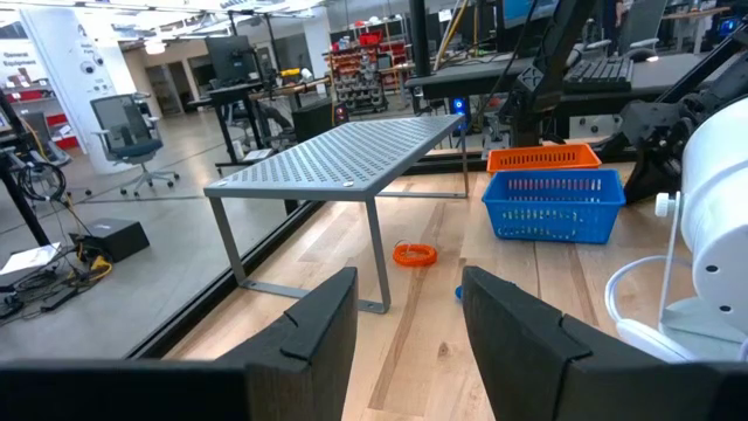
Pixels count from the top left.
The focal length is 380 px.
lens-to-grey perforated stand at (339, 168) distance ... 0.409 m
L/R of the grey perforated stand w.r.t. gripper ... Left
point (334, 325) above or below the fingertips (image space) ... Below
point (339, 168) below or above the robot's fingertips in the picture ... Above
